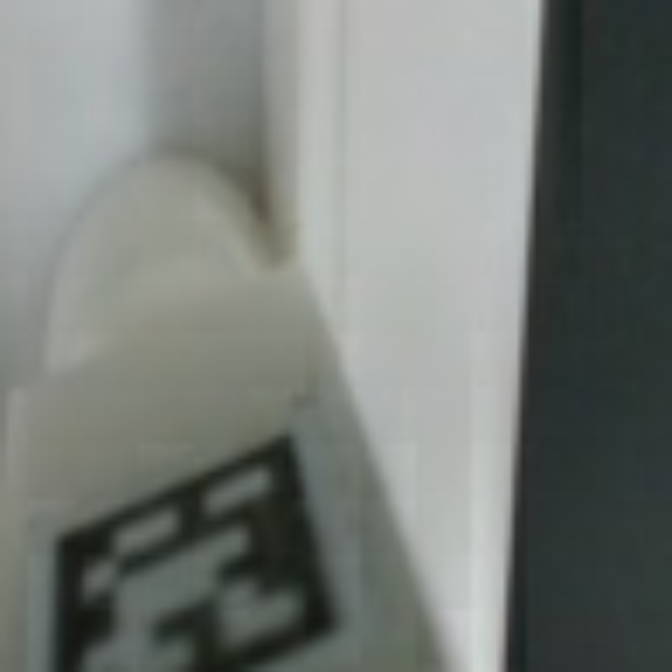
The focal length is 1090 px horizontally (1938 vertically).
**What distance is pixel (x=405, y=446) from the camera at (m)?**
0.124 metres

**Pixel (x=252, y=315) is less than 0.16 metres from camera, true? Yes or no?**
yes

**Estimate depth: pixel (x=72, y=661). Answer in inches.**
2.9 inches

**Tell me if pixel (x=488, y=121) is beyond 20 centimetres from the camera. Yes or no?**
no

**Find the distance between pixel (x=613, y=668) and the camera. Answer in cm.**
17.0 centimetres

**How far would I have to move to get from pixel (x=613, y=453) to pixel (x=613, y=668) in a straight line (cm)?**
2.0 centimetres

